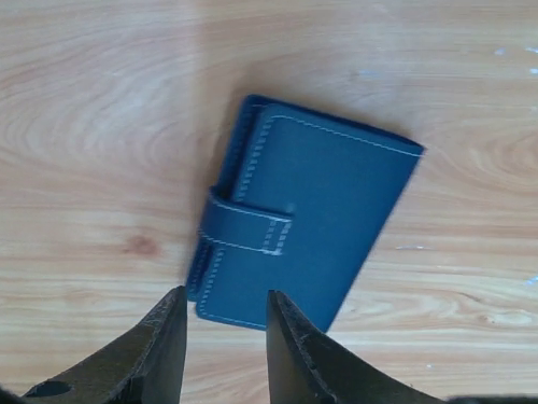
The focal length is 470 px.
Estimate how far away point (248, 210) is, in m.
0.19
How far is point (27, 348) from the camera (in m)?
0.26
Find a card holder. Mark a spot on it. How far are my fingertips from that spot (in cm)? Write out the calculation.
Where the fingertips would meet: pixel (225, 300), depth ~ 14.9 cm
Card holder: pixel (302, 197), depth ~ 19.1 cm
Ahead = object depth - fingertip depth = 19.1 - 14.9 = 4.2 cm
Right of the fingertips ~ 3.1 cm
Down from the fingertips ~ -3.7 cm
Straight-line distance = sqrt(ahead**2 + right**2 + down**2) = sqrt(4.2**2 + 3.1**2 + (-3.7)**2) = 6.4 cm
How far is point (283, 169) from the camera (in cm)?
18.4
